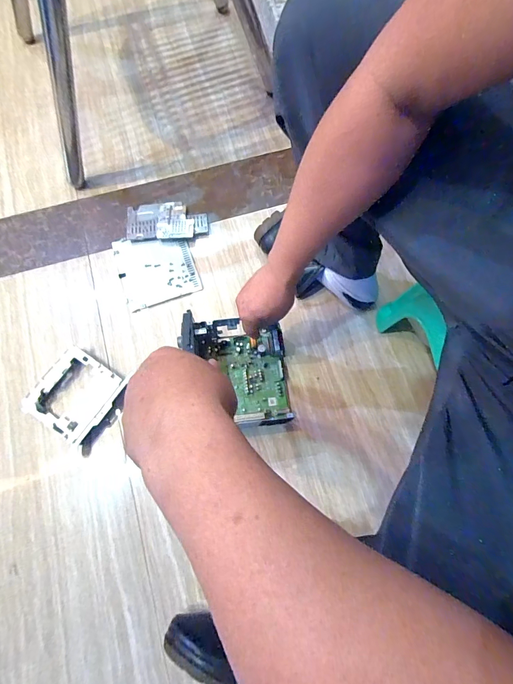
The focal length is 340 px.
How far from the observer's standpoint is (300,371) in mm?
678

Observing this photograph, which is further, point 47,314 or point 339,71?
point 47,314

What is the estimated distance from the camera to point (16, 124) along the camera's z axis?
0.889 m

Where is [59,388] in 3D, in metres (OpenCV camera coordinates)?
(-0.385, 0.092, 0.677)

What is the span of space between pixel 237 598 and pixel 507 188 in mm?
405

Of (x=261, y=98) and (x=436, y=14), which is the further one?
(x=261, y=98)

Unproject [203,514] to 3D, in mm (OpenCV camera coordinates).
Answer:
(-24, 77, 155)

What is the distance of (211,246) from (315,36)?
1.462ft

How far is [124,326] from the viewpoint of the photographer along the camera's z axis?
71.3 centimetres

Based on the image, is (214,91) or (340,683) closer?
(340,683)

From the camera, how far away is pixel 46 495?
2.074 ft

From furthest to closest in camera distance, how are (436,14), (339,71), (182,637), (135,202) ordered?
(135,202) → (182,637) → (339,71) → (436,14)

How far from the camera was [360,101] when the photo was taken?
285mm

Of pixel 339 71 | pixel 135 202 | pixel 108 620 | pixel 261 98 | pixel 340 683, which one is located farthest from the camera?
pixel 261 98

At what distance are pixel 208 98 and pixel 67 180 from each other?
16.43 inches

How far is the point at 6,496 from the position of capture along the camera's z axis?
62.0 cm

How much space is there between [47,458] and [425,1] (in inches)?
31.11

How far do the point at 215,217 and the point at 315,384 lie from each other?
438 millimetres

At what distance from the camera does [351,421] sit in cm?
65.4

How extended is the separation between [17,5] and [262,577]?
1.428 m

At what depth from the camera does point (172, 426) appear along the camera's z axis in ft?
0.600

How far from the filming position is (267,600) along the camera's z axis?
131 mm

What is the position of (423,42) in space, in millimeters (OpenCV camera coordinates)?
(114, -205, 236)
